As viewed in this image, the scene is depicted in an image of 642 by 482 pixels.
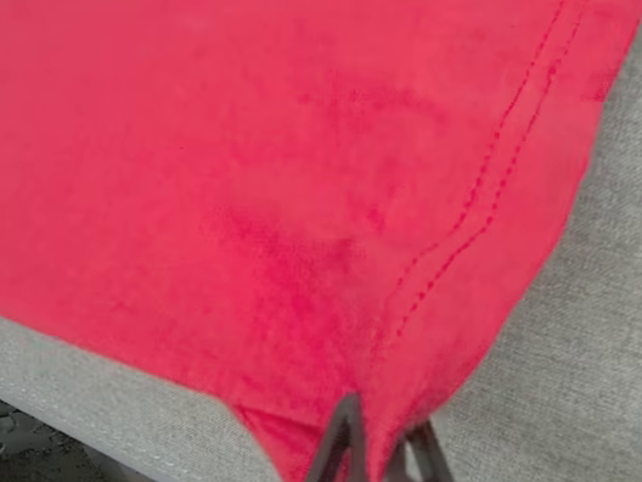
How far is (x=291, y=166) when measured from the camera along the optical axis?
0.165 metres

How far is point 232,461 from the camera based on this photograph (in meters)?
0.167

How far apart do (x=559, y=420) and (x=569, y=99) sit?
76 mm

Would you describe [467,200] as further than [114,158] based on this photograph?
No

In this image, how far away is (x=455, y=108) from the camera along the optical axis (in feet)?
0.484

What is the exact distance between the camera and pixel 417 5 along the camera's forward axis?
6.18 inches

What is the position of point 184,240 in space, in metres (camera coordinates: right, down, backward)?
(-0.037, 0.000, -0.169)

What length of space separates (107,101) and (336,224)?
8.1 centimetres

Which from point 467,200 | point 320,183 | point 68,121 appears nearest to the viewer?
point 467,200

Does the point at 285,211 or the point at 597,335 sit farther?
the point at 285,211

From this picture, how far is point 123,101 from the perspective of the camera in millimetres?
186

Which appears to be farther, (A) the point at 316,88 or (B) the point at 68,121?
(B) the point at 68,121

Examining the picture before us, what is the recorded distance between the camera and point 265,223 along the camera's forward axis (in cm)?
16.2

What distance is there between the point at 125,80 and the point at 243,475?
118 millimetres

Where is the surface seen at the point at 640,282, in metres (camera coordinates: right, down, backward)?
(0.076, 0.009, -0.139)

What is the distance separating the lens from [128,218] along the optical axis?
17.6 cm

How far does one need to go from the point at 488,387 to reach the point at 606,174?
0.060m

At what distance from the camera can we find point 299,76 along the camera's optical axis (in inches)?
6.63

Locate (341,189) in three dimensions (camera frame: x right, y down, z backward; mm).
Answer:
(5, -13, -157)

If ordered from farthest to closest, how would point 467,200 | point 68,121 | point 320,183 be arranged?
1. point 68,121
2. point 320,183
3. point 467,200

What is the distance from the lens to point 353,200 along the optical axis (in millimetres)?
154

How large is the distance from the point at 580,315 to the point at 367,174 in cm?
6.4

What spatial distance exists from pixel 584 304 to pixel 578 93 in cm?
4.9
